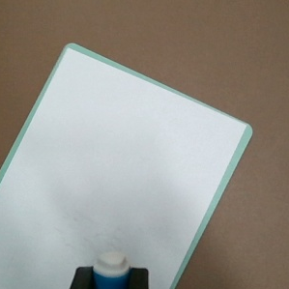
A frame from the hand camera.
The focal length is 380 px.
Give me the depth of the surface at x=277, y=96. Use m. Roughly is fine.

Its depth is about 0.38 m.

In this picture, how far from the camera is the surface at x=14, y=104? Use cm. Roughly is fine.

The depth is 42 cm.

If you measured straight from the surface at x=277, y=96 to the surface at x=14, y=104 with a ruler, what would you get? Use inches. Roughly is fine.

It comes to 11 in.

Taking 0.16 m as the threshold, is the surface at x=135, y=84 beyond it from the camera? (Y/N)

Y

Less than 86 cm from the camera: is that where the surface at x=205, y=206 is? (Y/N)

Y

